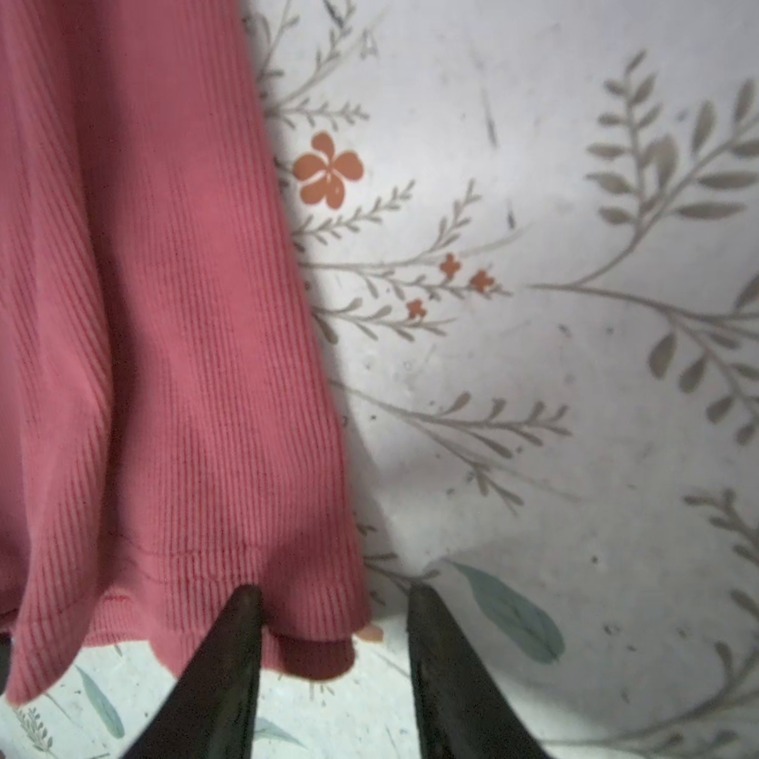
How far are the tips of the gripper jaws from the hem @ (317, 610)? 5 mm
